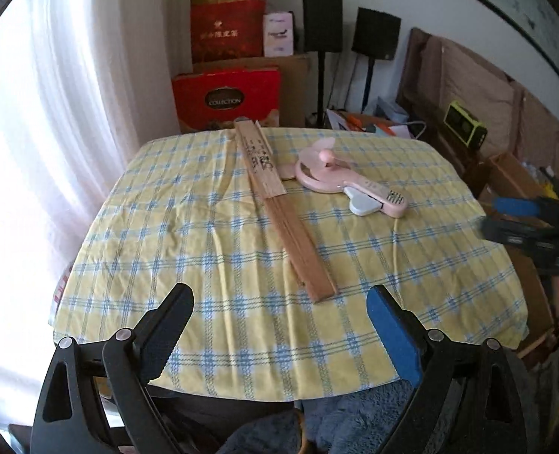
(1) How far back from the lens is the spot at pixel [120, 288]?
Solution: about 19.1 cm
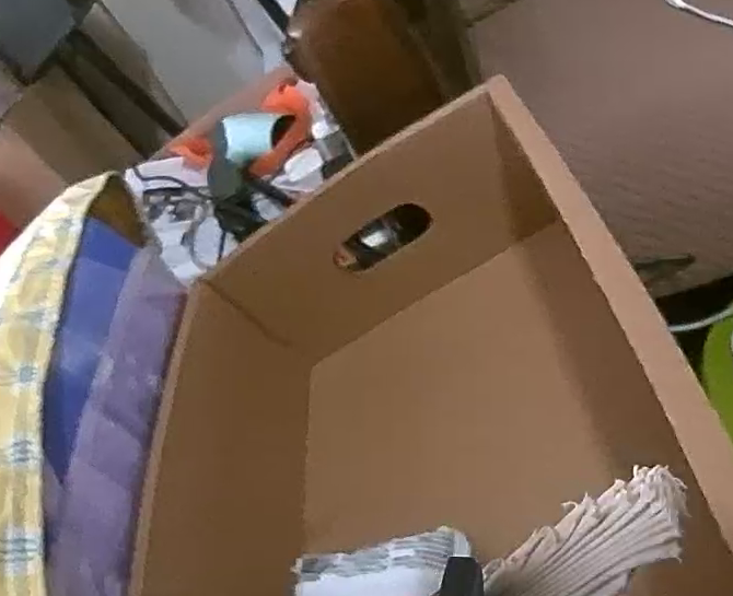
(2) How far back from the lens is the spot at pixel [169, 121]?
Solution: about 102.3 cm
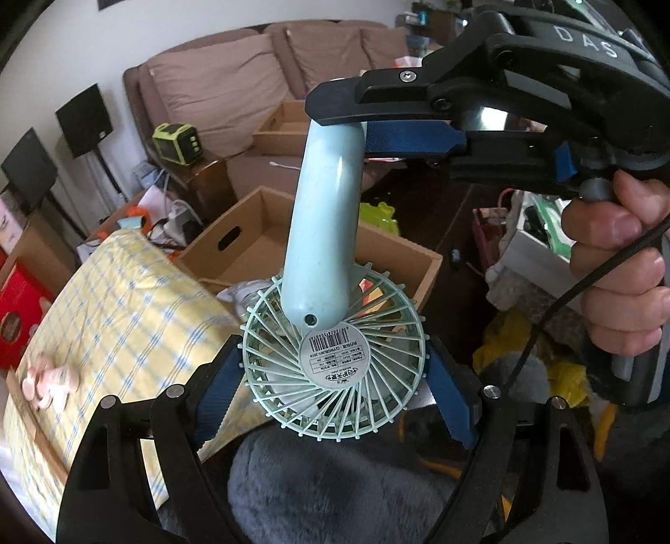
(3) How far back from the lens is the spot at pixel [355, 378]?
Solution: about 9.2 cm
